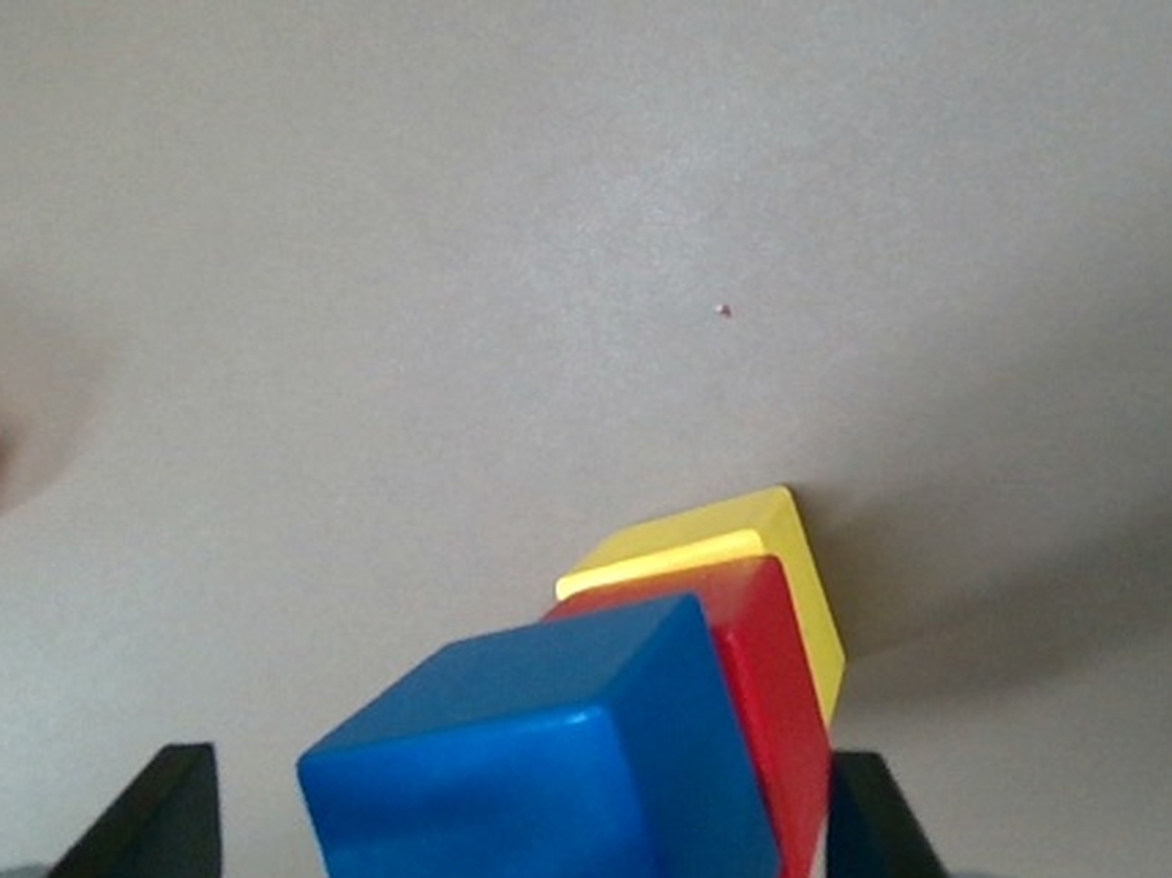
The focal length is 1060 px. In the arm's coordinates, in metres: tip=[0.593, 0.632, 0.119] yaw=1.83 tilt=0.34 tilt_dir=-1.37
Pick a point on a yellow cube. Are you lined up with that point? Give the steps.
Yellow cube: at (745, 527)
Going straight down, the gripper lands at: (534, 780)
Error right in the image ≈ 0.016 m
Error up in the image ≈ 0.023 m
Image right, in the arm's axes = (cos(yaw), sin(yaw)) = (cos(1.83), sin(1.83)) = (-0.256, 0.967)
Image up, in the arm's axes = (-sin(yaw), cos(yaw)) = (-0.967, -0.256)
Move = error right · image right + error up · image up = 0.016 · (-0.256, 0.967) + 0.023 · (-0.967, -0.256) = (-0.026, 0.010) m
Target = tip + move = (0.593, 0.632) + (-0.026, 0.010) = (0.567, 0.642) m
Length of the move = √((-0.026)² + 0.010²) = 0.028 m
Lined up (within 0.02 m)? 0.028 ≥ 0.02, so no
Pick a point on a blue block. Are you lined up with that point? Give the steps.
Blue block: at (538, 816)
Going straight down, the gripper lands at: (534, 780)
Error right in the image ≈ 0.011 m
Error up in the image ≈ 0.007 m, after correcting for the viewing angle (in raw pixels, the point is below the landing spot)
Image right, in the arm's axes = (cos(yaw), sin(yaw)) = (cos(1.83), sin(1.83)) = (-0.256, 0.967)
Image up, in the arm's axes = (-sin(yaw), cos(yaw)) = (-0.967, -0.256)
Move = error right · image right + error up · image up = 0.011 · (-0.256, 0.967) + 0.007 · (-0.967, -0.256) = (-0.010, 0.009) m
Target = tip + move = (0.593, 0.632) + (-0.010, 0.009) = (0.583, 0.641) m
Length of the move = √((-0.010)² + 0.009²) = 0.013 m
Lined up (within 0.02 m)? 0.013 < 0.02, so yes
